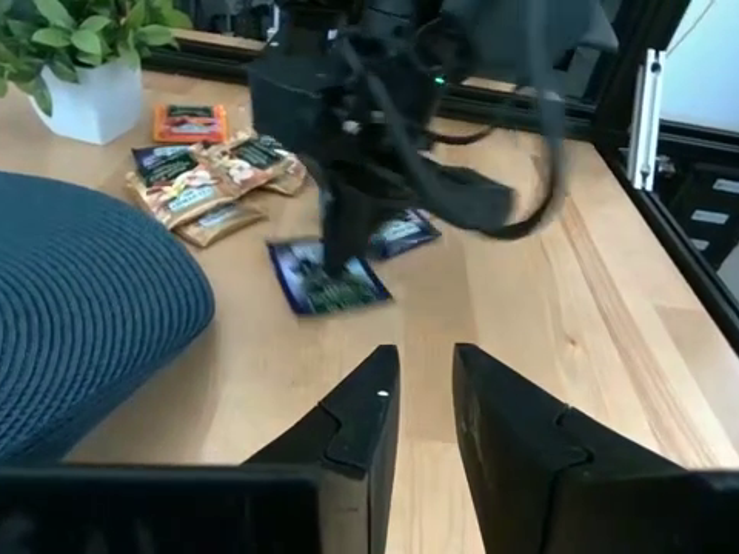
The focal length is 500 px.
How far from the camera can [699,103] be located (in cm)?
62.5

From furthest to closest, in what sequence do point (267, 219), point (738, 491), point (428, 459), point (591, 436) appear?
1. point (267, 219)
2. point (428, 459)
3. point (591, 436)
4. point (738, 491)

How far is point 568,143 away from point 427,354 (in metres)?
0.405

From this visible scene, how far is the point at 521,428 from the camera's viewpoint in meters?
0.069

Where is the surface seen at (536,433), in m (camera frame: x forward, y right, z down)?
(0.067, 0.023, 0.021)

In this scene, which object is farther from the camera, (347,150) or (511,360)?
(511,360)

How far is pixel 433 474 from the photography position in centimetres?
24.0

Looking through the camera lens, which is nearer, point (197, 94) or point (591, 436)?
point (591, 436)

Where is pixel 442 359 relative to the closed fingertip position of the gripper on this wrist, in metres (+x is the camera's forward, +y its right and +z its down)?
(0.188, 0.033, 0.029)

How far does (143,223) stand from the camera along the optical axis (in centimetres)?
33.9

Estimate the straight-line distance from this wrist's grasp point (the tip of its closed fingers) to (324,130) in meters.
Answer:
0.156

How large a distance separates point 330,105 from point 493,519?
19.8 cm

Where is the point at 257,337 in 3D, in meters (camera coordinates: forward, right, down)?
(0.290, -0.065, 0.035)

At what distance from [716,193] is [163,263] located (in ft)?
2.098

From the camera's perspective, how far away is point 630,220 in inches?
18.21

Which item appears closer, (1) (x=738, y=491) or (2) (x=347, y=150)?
(1) (x=738, y=491)

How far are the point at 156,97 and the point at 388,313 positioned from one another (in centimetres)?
36.5

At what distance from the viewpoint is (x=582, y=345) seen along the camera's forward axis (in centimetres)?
32.4

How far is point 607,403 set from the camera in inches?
11.38

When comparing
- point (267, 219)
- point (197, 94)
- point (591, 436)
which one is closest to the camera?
point (591, 436)

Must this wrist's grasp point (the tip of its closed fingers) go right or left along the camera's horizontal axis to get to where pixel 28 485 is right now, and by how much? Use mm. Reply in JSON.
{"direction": "left", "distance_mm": 35}

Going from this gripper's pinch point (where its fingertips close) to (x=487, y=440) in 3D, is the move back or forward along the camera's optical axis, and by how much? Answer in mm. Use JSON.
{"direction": "back", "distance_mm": 31}

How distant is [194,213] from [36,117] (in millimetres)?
221

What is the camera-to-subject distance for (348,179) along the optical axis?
28.4 centimetres

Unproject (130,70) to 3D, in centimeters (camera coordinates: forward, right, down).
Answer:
(40.3, -19.4, -16.7)

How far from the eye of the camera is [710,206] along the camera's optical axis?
0.620 m

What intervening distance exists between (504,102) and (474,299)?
35.1 cm
